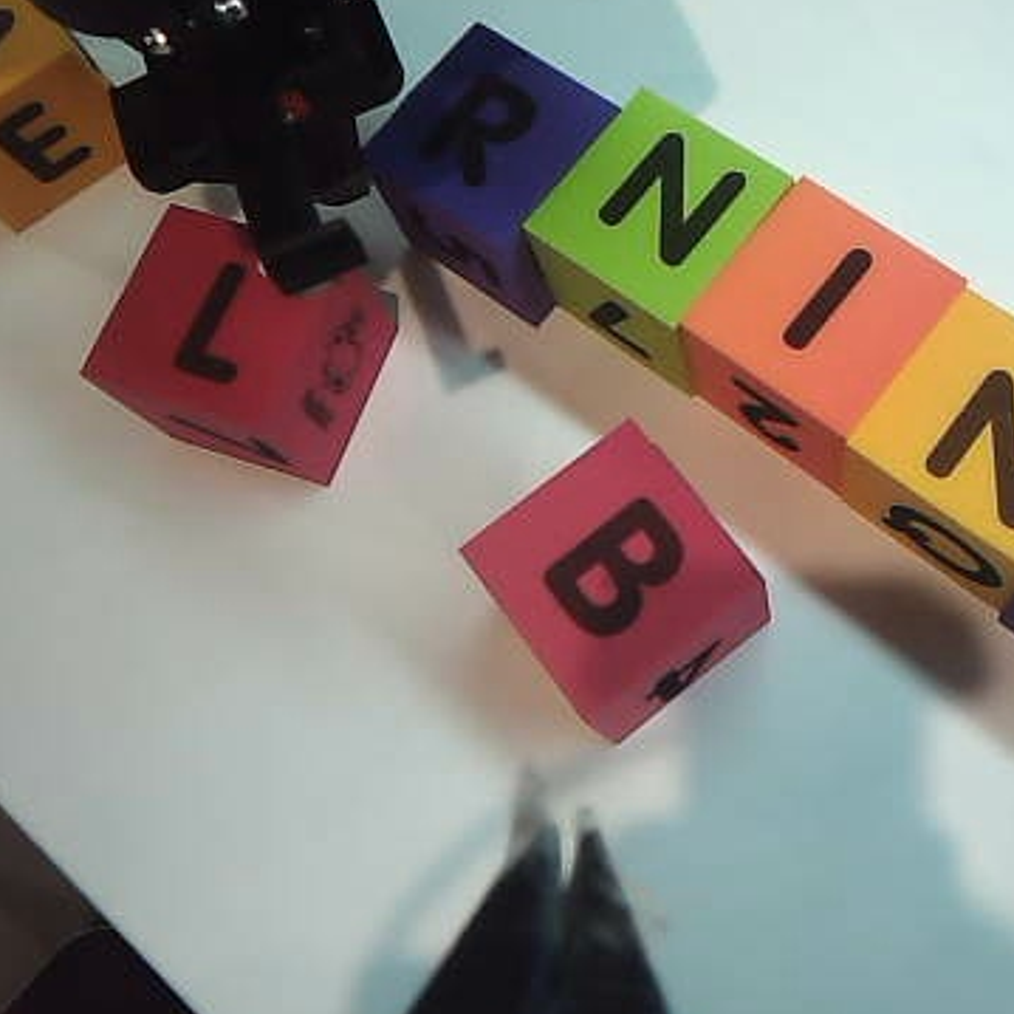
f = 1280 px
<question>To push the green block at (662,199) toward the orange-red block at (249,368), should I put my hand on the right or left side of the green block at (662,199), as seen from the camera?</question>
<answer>right</answer>
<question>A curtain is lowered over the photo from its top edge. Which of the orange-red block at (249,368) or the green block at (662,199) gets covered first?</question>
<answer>the green block</answer>
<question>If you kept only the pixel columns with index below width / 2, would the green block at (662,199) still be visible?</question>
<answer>no</answer>
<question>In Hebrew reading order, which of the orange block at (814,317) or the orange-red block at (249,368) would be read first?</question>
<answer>the orange block</answer>
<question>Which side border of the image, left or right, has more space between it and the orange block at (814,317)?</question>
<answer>left</answer>
